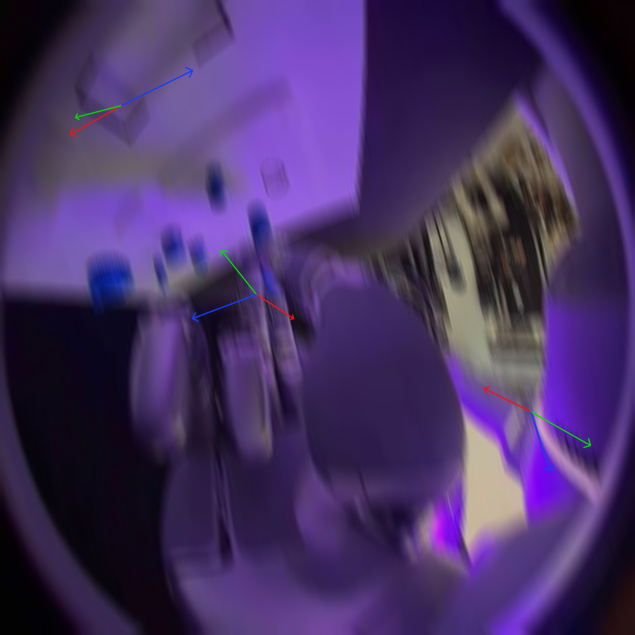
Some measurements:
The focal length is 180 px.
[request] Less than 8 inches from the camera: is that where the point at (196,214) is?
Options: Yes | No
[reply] Yes
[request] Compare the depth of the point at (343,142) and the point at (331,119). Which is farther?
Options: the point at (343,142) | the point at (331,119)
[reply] the point at (343,142)
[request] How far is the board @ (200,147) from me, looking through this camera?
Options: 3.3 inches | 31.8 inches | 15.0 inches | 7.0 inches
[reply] 3.3 inches
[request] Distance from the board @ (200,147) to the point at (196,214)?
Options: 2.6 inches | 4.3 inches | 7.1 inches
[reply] 2.6 inches
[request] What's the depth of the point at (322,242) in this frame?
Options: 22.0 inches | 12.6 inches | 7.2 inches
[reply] 12.6 inches
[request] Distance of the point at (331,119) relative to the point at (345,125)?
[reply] 0.6 inches
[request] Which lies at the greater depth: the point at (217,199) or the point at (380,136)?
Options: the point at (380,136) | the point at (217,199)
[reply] the point at (380,136)
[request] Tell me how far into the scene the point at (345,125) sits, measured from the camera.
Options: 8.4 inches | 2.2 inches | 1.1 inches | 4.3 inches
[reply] 4.3 inches
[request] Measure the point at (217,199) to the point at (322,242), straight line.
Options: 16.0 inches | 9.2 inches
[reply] 9.2 inches
